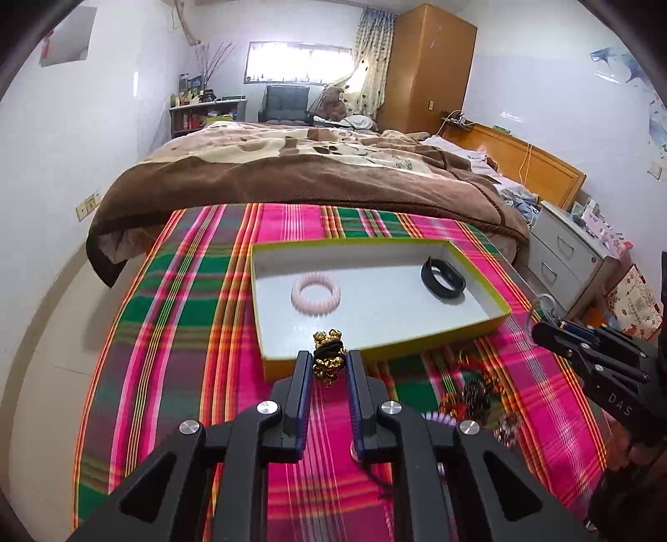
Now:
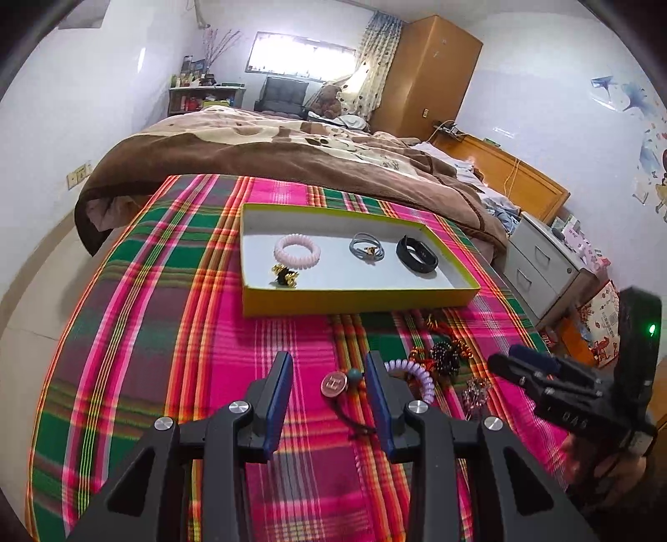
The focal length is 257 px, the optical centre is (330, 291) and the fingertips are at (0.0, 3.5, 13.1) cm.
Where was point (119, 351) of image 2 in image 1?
[144, 425]
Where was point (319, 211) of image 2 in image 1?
[335, 242]
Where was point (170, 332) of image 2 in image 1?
[192, 404]
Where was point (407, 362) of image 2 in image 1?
[438, 413]
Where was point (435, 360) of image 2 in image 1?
[467, 404]
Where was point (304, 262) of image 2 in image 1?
[324, 306]
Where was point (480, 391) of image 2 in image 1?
[512, 429]
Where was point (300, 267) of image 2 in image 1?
[320, 314]
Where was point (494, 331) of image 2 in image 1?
[526, 354]
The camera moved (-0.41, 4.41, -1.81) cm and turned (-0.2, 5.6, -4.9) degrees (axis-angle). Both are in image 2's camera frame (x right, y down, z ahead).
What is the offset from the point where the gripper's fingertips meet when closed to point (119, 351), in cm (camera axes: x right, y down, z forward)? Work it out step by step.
In image 1: (144, 425)
Lens distortion: too large to triangulate
Depth ≈ 14.2 cm
Right of the camera ≈ -16.0 cm
Down from the camera ≈ 4.5 cm
From the fingertips = (right, down, depth) − fingertips = (-16.0, 4.5, 14.2) − (0.0, 3.5, 13.1) = (-16.0, 1.0, 1.1) cm
Between the fingers? no
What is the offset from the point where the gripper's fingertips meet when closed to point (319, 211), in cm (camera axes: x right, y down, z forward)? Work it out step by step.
In image 1: (335, 242)
Lens distortion: too large to triangulate
Depth ≈ 32.2 cm
Right of the camera ≈ -1.5 cm
Down from the camera ≈ -10.5 cm
From the fingertips = (right, down, depth) − fingertips = (-1.5, -10.5, 32.2) − (0.0, 3.5, 13.1) = (-1.5, -14.0, 19.1) cm
Between the fingers? no
